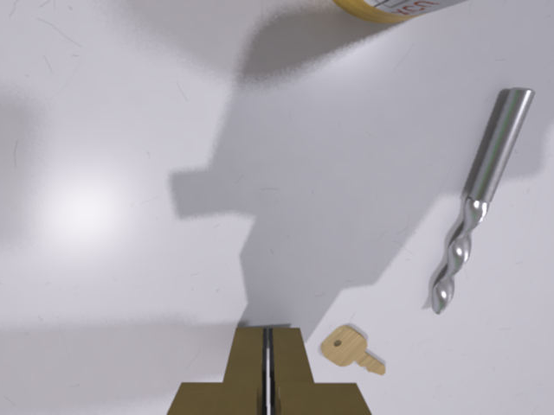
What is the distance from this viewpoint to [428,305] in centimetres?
16.9

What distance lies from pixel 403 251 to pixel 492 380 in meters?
0.113

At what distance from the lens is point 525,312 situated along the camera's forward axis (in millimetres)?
184

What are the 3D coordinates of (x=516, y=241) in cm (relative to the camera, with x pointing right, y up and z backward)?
(11.4, -1.6, -16.6)

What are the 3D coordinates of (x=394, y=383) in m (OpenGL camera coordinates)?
(0.063, -0.095, -0.183)

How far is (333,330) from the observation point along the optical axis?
16.3 centimetres

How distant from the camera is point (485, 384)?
19.8cm

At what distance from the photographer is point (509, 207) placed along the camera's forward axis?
0.158 m

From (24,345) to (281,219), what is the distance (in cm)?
11.9

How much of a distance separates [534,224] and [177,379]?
0.184 meters

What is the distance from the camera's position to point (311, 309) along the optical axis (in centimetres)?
15.5

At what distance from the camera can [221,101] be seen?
116 mm

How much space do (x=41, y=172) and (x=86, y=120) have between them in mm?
25

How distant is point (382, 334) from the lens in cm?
16.9
